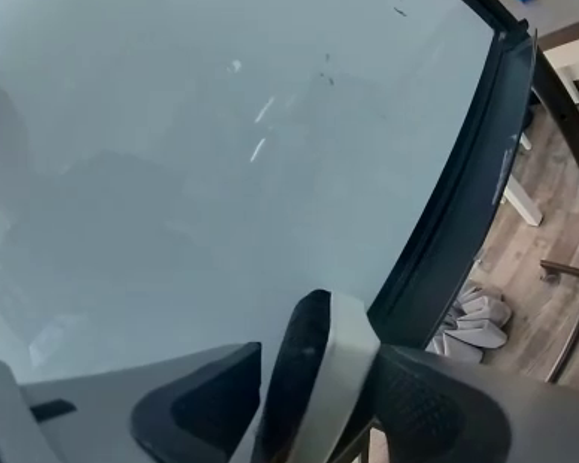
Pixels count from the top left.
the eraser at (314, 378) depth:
75 mm.
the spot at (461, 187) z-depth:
121 mm.
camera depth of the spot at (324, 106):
126 mm.
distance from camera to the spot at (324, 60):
123 mm.
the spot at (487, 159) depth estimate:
106 mm.
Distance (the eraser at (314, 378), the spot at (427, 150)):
148 mm.
